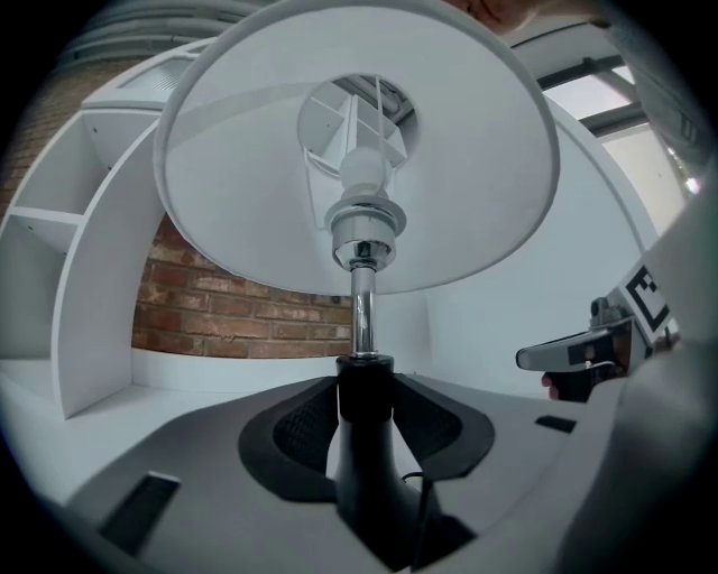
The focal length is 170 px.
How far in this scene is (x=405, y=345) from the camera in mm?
486

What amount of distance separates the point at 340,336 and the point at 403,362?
0.781 feet

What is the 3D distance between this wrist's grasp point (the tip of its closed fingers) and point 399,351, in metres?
0.428

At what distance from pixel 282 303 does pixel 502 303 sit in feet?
2.360

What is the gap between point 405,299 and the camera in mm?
516

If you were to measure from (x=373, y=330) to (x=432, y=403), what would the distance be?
5.5cm

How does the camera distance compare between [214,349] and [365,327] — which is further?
[214,349]

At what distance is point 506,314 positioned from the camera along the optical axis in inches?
17.88

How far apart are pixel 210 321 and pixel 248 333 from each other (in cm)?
11.0

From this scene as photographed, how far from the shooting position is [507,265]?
0.479 m

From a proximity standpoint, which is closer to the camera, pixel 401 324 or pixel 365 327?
pixel 365 327

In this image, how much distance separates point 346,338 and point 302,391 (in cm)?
54.8

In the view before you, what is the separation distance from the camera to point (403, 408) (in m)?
0.086

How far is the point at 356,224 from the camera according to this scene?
0.346 feet

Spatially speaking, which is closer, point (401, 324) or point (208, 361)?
point (208, 361)

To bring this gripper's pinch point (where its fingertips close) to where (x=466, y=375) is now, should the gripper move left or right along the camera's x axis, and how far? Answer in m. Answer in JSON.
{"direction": "right", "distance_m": 0.363}

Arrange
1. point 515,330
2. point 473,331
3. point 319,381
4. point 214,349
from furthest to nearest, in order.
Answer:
1. point 473,331
2. point 515,330
3. point 214,349
4. point 319,381

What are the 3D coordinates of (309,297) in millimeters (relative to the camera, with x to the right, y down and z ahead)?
(-173, 28, 557)

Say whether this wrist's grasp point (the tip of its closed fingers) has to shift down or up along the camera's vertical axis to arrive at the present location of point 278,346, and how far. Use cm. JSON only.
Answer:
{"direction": "down", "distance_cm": 11.8}

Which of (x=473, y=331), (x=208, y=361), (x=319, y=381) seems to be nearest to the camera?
(x=319, y=381)

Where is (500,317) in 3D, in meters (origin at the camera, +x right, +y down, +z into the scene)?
(0.467, 0.095, 0.466)

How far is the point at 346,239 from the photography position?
10.6cm

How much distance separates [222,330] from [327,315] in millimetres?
327

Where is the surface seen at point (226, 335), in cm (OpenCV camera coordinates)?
(-36.2, 12.5, 37.9)

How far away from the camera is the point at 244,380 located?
32.6 cm

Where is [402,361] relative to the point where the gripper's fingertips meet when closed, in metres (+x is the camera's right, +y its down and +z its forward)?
(0.119, 0.166, 0.374)

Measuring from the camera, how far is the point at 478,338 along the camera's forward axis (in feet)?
1.661
